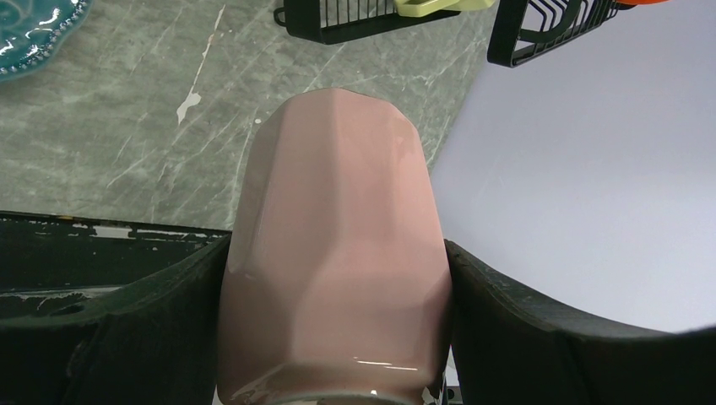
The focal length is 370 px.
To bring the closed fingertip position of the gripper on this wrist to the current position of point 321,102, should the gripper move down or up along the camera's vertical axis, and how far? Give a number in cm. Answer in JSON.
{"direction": "up", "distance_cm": 5.4}

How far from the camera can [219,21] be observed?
329 mm

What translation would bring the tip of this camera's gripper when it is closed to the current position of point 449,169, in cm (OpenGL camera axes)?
(22.9, 10.3, -72.9)

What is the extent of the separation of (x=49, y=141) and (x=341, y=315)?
297 millimetres

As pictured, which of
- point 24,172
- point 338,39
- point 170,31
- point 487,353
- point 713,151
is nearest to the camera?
point 487,353

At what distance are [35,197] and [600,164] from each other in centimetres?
85.8

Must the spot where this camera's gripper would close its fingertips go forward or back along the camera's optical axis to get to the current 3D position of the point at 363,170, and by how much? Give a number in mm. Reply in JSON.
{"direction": "back", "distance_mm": 35}

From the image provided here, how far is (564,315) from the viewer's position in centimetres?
7.3

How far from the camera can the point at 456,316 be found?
112 mm

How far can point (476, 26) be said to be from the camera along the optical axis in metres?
0.717

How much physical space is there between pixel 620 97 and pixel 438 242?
2.663 feet

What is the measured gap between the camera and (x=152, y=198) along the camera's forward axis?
348mm

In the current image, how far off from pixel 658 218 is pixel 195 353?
821 millimetres

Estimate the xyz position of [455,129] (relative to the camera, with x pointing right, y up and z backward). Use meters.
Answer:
(0.238, 0.182, -0.882)

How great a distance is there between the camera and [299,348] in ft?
0.270

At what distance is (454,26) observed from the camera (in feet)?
2.138

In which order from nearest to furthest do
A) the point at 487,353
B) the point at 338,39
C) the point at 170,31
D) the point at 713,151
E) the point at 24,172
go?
1. the point at 487,353
2. the point at 24,172
3. the point at 170,31
4. the point at 338,39
5. the point at 713,151

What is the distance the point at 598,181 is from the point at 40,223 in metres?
0.850

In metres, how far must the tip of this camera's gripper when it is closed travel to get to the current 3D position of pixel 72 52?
0.258

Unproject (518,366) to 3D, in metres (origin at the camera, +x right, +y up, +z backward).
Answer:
(0.032, -0.032, -0.071)

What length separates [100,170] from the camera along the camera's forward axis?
0.302 m

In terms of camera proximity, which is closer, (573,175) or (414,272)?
(414,272)

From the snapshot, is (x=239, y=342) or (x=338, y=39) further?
(x=338, y=39)

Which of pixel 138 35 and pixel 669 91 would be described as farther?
pixel 669 91

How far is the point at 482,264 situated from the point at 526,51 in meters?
0.200

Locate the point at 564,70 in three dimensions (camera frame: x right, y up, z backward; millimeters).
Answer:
(444, 288, -773)

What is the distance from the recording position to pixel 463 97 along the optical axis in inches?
31.77
